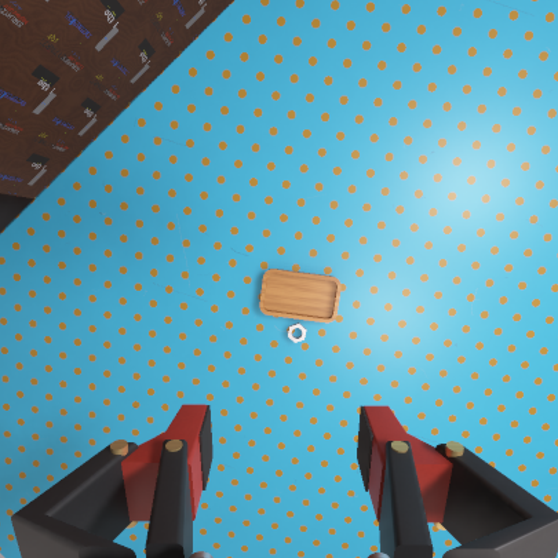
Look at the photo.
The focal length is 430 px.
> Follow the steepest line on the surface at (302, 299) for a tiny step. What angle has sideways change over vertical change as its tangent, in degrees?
90
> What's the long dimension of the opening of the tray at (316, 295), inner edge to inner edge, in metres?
0.065
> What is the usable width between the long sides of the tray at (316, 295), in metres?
0.036
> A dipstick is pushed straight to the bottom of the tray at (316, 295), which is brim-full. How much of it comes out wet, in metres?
0.008
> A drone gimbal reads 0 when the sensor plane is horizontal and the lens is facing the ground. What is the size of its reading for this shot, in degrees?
6
